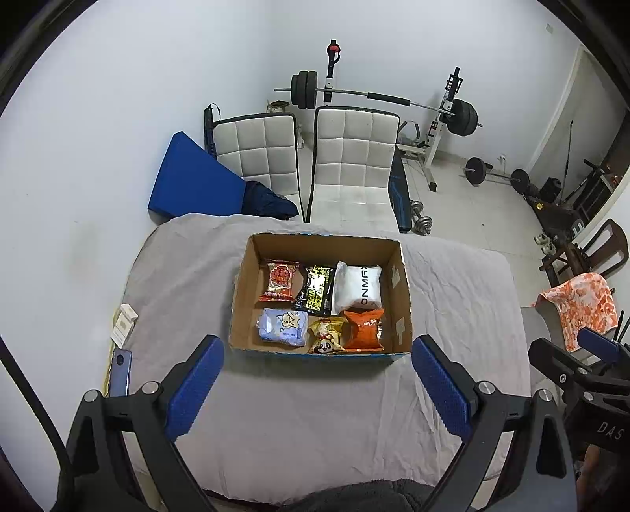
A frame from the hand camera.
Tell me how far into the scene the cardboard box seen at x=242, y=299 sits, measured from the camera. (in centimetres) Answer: 47.7 centimetres
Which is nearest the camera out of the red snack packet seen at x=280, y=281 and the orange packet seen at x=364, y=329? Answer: The orange packet
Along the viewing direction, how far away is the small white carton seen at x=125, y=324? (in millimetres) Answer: 457 millimetres
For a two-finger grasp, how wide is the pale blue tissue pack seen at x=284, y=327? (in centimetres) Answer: 7.2 centimetres
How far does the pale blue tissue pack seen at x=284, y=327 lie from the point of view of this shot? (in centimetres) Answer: 48.4 centimetres
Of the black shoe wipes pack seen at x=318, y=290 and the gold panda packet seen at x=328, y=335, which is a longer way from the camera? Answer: The black shoe wipes pack
